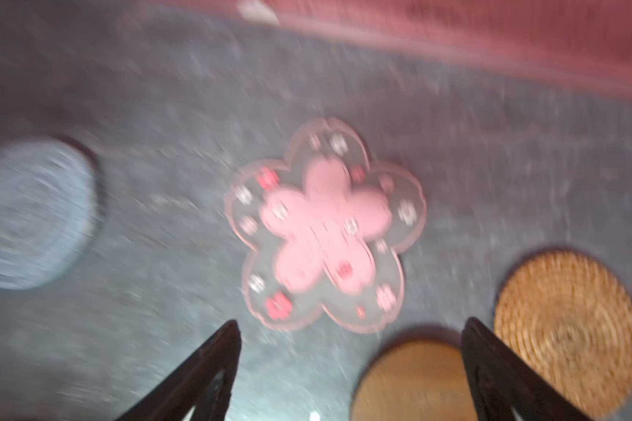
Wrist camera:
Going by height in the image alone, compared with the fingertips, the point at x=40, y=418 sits lower.
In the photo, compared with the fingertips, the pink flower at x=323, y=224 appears higher.
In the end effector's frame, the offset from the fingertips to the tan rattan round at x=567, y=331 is 160 mm to the right, 75 mm down and 59 mm forward.
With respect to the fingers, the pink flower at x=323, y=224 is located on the left.
